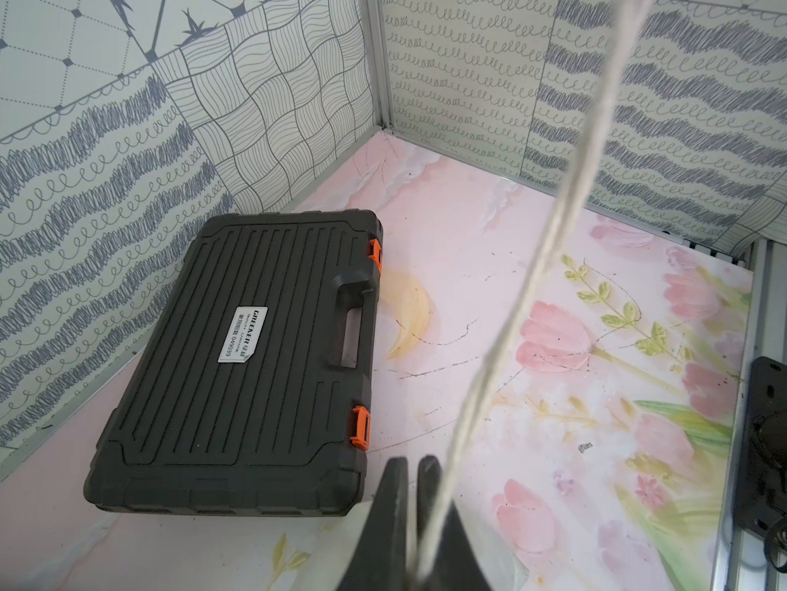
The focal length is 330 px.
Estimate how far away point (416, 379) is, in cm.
43.9
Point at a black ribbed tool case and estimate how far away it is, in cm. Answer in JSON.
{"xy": [236, 432], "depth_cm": 34.0}
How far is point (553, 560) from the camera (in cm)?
33.3
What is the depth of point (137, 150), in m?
0.412
